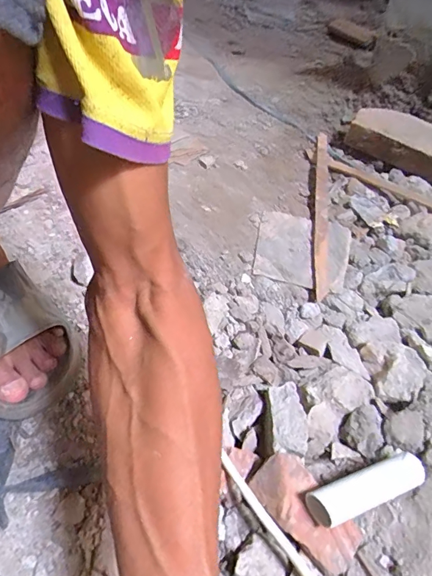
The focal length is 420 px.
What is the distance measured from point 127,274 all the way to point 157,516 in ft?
0.445

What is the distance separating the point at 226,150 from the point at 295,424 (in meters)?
0.594

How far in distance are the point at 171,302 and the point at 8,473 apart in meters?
0.275

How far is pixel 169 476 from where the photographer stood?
226 mm

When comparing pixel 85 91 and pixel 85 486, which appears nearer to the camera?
pixel 85 91

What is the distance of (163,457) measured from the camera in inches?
9.04

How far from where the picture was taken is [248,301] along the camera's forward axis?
1.938ft

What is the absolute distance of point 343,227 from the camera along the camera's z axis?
722 mm

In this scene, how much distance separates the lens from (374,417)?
473 millimetres

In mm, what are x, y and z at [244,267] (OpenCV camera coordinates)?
(43, -31, 632)

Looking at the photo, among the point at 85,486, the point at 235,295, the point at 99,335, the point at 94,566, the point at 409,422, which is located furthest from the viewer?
the point at 235,295

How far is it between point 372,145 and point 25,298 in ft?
2.371

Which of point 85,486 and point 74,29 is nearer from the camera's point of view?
point 74,29

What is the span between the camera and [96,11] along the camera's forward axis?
0.176 m

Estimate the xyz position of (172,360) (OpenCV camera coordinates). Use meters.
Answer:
(-0.025, 0.042, 0.244)

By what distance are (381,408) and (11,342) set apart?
0.422 metres

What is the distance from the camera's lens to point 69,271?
1.935 feet

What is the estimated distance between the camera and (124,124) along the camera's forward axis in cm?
19.4

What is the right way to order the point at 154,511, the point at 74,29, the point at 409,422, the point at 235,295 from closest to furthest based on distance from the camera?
1. the point at 74,29
2. the point at 154,511
3. the point at 409,422
4. the point at 235,295

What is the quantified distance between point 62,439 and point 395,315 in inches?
18.29

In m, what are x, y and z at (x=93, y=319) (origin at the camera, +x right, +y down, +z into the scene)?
(-0.080, 0.021, 0.273)

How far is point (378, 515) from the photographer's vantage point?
40.6 cm

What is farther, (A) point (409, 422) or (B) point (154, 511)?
(A) point (409, 422)
